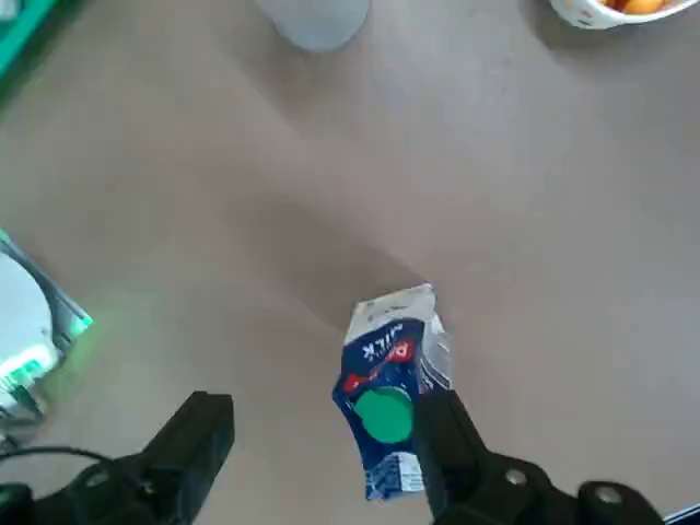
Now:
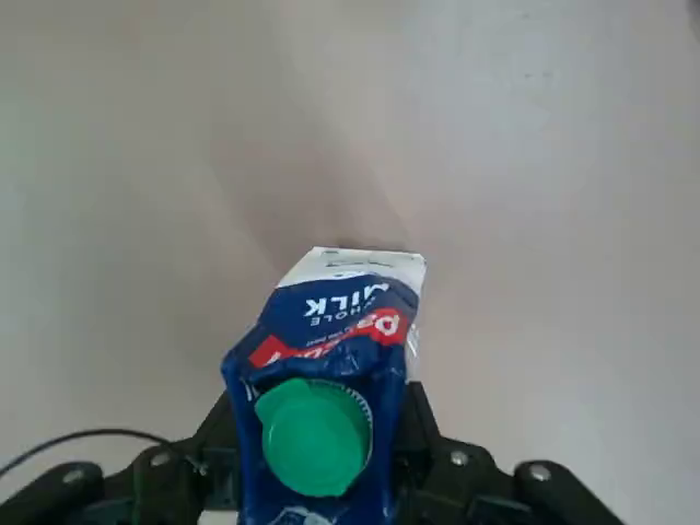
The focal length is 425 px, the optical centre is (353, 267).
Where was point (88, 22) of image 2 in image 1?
[178, 230]
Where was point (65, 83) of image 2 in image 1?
[178, 270]
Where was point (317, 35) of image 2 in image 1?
[315, 178]
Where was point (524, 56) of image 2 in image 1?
[451, 131]
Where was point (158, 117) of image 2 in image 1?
[239, 267]
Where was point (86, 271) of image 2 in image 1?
[232, 380]
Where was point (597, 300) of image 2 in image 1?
[584, 263]
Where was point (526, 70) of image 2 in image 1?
[457, 139]
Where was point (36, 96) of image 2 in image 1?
[165, 285]
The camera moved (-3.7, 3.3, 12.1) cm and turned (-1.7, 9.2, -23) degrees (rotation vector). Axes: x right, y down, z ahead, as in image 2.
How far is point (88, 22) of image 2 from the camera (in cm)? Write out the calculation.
Match in image 1: (178, 230)
Lens distortion: small
Without the rotation = (178, 230) rotated by (1.7, -9.2, 23) degrees = (127, 129)
Parallax in y = 129 - 22 = 107 px
Pixels from centre = 129 - 267 = -138 px
Depth = (focal length × move down - pixels from centre × move ahead) / parallax = (425 × 3.3 - (-138) × 12.1) / 107 = (1402.5 - (-1669.8)) / 107 = 3072.3 / 107 = 28.7 cm
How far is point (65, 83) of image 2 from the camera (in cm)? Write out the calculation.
Match in image 1: (178, 270)
Lens distortion: small
Without the rotation = (178, 270) rotated by (1.7, -9.2, 23) degrees = (110, 169)
Parallax in y = 169 - 83 = 86 px
Pixels from centre = 169 - 267 = -98 px
Depth = (focal length × move down - pixels from centre × move ahead) / parallax = (425 × 3.3 - (-98) × 12.1) / 86 = (1402.5 - (-1185.8)) / 86 = 2588.3 / 86 = 30.1 cm
